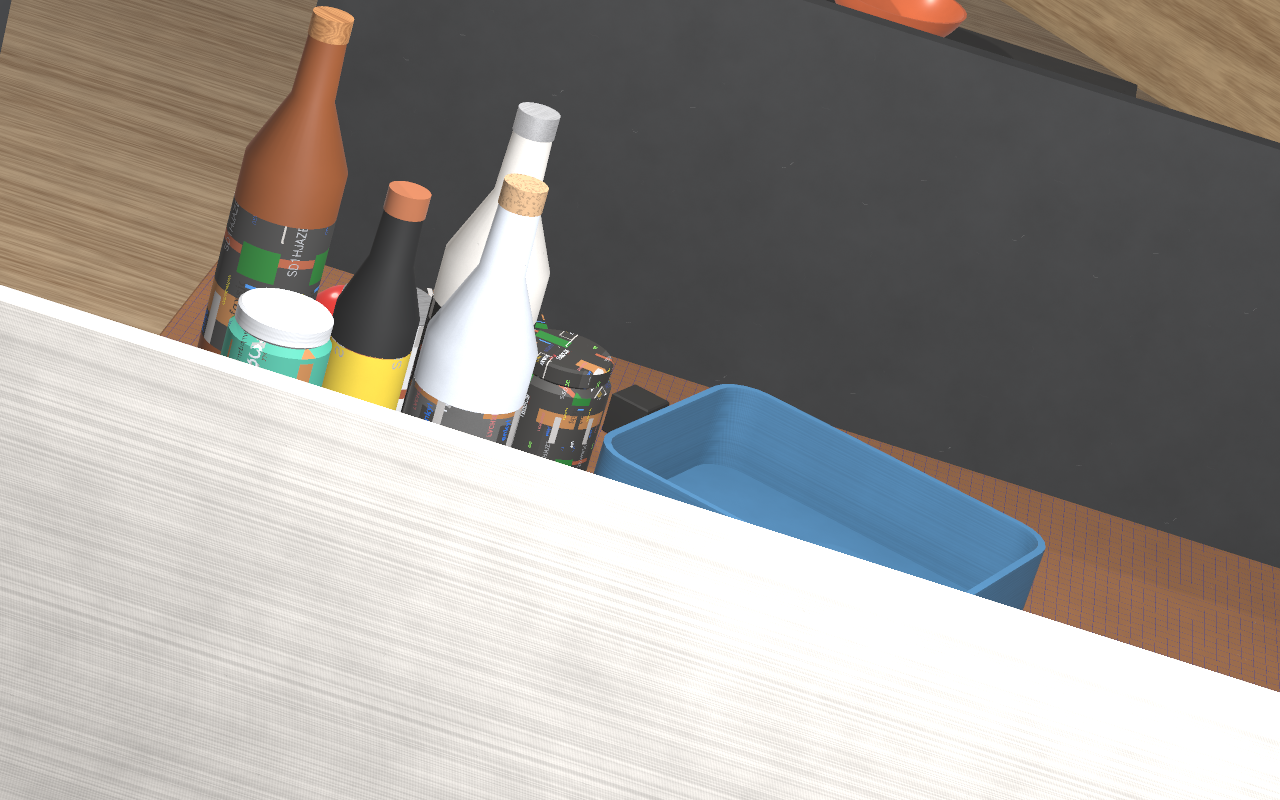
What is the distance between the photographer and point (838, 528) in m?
2.615

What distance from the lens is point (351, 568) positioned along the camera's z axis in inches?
76.29

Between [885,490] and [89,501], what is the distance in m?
0.819

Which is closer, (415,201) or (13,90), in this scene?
(415,201)

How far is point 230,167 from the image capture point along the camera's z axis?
15.611ft

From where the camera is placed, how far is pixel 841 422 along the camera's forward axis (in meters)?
2.986

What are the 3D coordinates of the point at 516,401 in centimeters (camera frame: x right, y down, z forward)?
(-8.2, 0.1, 228.1)

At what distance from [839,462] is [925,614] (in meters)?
0.720

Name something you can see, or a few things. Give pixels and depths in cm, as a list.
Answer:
- bottle (287, 186): 245.1 cm

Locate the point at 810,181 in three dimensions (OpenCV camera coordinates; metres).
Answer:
(0.144, -0.185, 2.909)

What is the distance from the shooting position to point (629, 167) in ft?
9.607

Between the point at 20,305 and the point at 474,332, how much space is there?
415mm

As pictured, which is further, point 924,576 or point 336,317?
point 924,576

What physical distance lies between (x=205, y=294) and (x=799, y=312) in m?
0.545

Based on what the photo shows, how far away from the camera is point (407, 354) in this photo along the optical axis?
2.405 metres

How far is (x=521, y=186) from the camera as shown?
223.2 centimetres

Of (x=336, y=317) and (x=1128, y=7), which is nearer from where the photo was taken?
(x=336, y=317)

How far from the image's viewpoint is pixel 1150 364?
2925 mm
